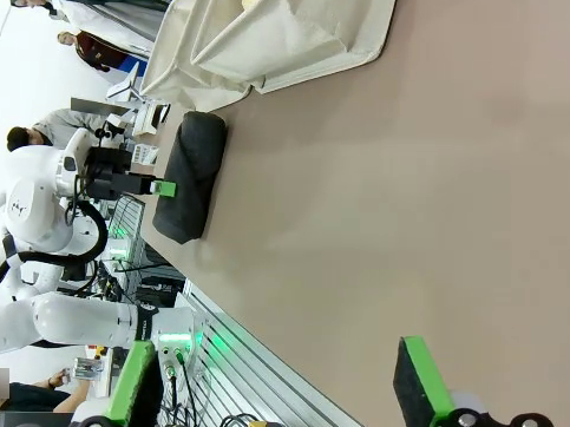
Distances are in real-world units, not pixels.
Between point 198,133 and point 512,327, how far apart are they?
1.873ft

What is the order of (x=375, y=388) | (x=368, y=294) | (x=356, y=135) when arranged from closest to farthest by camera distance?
1. (x=375, y=388)
2. (x=368, y=294)
3. (x=356, y=135)

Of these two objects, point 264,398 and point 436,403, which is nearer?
point 436,403

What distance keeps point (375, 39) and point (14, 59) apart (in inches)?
216.13

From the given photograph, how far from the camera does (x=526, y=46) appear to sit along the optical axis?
0.258 metres

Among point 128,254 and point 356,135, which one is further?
point 128,254

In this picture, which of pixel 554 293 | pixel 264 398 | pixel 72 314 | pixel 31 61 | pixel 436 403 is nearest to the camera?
pixel 436 403

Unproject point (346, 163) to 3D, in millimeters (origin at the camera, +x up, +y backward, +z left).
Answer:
(49, -415, -60)

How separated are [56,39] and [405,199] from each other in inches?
220.99

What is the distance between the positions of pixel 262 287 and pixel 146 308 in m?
0.594

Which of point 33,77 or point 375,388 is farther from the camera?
point 33,77

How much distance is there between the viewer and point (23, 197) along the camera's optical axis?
0.614 meters

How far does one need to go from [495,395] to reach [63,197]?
27.40 inches

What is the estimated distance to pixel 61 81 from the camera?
15.306ft

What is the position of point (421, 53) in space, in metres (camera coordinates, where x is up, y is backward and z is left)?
(0.144, -0.353, -0.122)

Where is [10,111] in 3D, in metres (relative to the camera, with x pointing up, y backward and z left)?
(1.286, -4.344, 3.319)

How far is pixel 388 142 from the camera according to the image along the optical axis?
36.9 cm

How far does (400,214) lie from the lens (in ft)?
1.109

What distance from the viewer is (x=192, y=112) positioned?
2.301ft

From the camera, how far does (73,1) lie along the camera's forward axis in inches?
65.06

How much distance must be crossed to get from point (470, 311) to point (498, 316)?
23mm

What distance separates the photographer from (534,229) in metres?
0.235

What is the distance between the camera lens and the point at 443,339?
0.274 m
